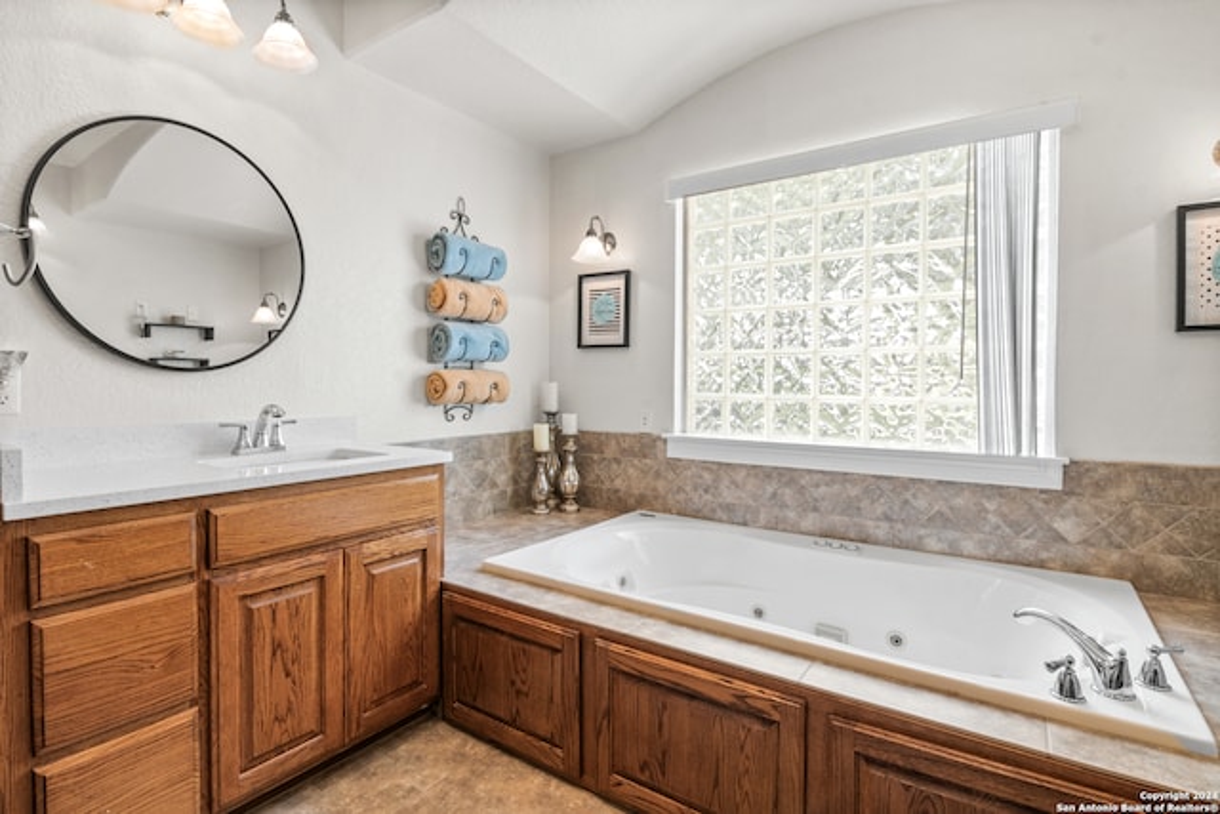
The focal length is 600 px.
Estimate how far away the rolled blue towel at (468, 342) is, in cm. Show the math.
Endpoints: (426, 342), (509, 342)
Physical size ≈ 40.1 cm
Size in the image = 509 − 426 = 83 px
Distance = focal length × physical size ÷ size in the image = 600 × 40.1 ÷ 83 = 289.9 cm
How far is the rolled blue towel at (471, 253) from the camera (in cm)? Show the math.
Endpoints: (425, 249), (507, 267)
Physical size ≈ 40.5 cm
Size in the image = √((507 − 425)² + (267 − 249)²) = 84 px
Distance = focal length × physical size ÷ size in the image = 600 × 40.5 ÷ 84 = 289.3 cm
